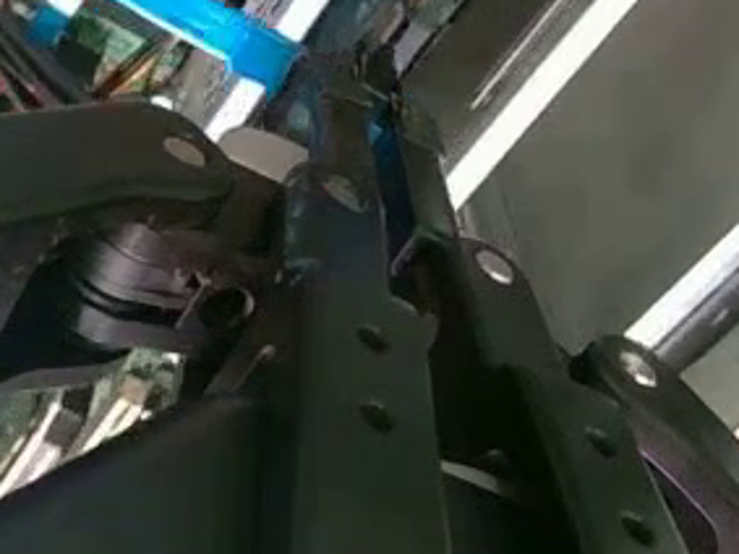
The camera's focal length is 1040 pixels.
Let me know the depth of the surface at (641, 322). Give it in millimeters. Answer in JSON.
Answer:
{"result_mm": 186}
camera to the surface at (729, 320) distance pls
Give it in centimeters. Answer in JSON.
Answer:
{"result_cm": 17.9}
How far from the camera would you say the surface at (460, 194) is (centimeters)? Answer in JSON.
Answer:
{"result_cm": 18.3}
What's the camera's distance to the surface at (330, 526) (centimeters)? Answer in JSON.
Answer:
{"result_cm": 7.0}
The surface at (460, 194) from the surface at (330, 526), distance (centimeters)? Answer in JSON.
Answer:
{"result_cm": 11.9}
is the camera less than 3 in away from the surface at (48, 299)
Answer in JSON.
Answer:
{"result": false}
